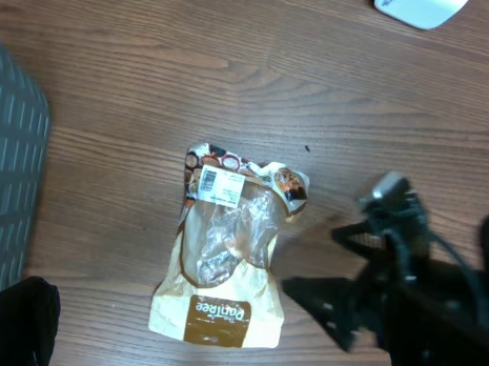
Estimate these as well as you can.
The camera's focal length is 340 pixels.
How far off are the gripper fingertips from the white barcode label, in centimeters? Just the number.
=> 28.7
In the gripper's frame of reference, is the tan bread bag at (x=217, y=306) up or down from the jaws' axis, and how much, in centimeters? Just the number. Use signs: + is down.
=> 21.9
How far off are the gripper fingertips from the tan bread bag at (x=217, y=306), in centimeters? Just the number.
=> 29.8
